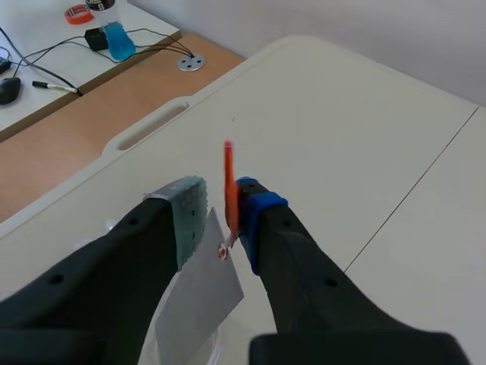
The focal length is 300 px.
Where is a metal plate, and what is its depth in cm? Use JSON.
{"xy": [186, 64], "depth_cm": 78.8}
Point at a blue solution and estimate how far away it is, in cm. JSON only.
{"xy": [120, 45], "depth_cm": 79.4}
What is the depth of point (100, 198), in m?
0.303
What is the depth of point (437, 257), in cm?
24.5
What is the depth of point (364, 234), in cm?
26.1
